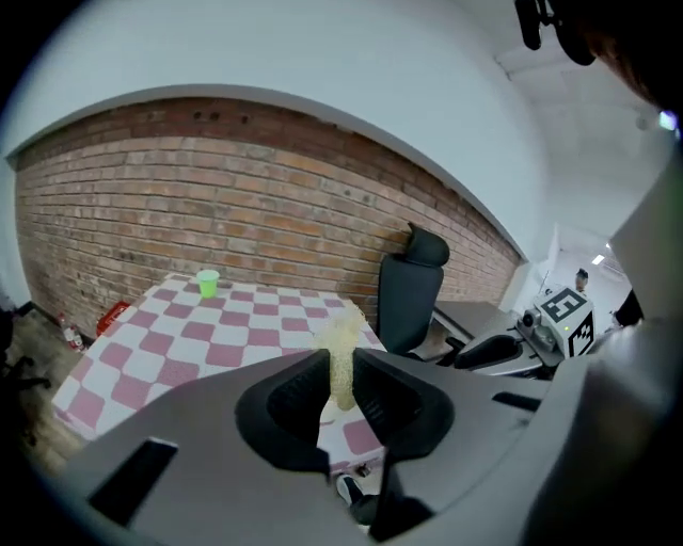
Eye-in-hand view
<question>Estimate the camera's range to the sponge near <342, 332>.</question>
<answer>11.4 cm</answer>
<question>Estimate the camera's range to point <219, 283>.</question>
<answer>56.2 cm</answer>
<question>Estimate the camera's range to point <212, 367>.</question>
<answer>26.9 cm</answer>
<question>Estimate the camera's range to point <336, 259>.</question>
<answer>71.4 cm</answer>
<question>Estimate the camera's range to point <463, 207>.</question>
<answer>85.0 cm</answer>
